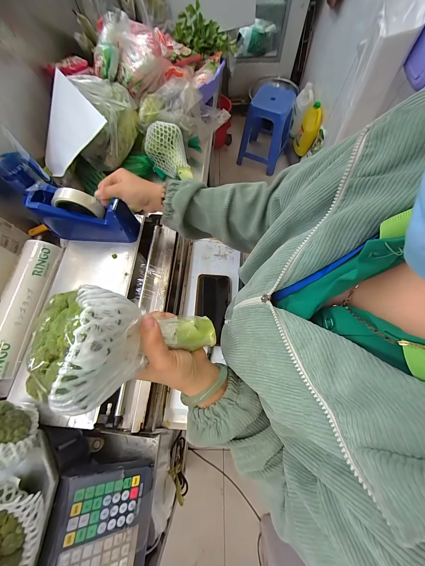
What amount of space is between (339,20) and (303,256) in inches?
85.97

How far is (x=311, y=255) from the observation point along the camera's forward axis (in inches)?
8.83

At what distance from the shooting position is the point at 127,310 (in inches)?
8.40

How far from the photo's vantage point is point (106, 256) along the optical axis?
512 mm

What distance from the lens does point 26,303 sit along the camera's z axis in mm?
488

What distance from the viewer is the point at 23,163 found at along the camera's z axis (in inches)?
20.71

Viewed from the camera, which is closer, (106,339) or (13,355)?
(106,339)

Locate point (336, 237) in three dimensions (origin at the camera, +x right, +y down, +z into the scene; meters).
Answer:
(0.121, -0.044, 0.212)

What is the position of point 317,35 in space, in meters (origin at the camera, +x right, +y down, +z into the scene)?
(0.729, -1.721, 1.507)

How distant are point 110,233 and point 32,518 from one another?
1.611 feet

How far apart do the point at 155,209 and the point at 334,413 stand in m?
0.401

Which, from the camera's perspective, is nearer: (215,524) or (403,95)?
(403,95)

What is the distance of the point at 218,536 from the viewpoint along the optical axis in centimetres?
103.0

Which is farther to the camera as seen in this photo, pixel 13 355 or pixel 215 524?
pixel 215 524

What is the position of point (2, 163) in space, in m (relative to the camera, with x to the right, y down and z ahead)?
(-0.494, -0.281, 0.510)

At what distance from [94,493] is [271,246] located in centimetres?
51.4

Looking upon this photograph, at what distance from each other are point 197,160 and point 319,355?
2.577 feet

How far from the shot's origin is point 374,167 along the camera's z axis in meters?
0.191

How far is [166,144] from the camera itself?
2.174 ft

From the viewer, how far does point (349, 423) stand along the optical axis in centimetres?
16.1

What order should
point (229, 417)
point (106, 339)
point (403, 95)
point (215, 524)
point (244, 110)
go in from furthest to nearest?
point (244, 110), point (215, 524), point (403, 95), point (229, 417), point (106, 339)

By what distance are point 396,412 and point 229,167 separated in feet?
6.782

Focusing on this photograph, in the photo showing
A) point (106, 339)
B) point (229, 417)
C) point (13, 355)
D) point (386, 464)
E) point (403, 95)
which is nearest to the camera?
point (386, 464)
